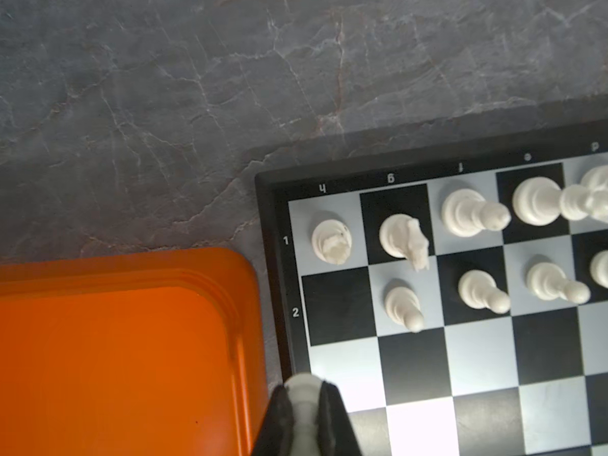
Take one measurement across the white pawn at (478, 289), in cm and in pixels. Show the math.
Actual size ≈ 2.2 cm
Edge pixels: (463, 274), (502, 313)
Apparent size = √((502 - 463)² + (313 - 274)²) = 55 px
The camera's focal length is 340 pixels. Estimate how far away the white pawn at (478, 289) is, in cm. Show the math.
Depth = focal length × actual size / apparent size = 340 × 2.2 / 55 = 13.6 cm
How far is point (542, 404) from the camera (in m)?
0.16
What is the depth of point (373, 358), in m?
0.16
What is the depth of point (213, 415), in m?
0.17
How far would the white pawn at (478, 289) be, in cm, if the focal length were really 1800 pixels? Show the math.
Depth = focal length × actual size / apparent size = 1800 × 2.2 / 55 = 72.0 cm
